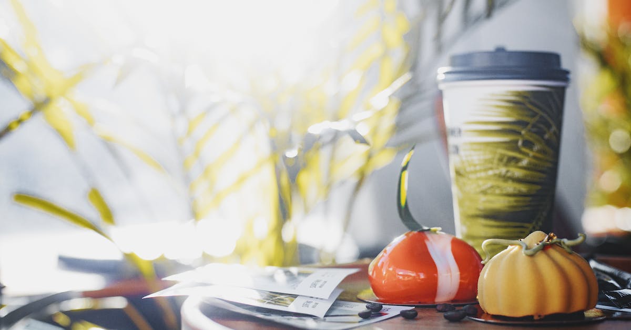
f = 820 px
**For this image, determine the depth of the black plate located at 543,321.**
0.456 m

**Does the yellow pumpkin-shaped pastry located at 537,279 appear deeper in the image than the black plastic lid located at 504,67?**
no

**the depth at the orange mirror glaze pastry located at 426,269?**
0.514 m

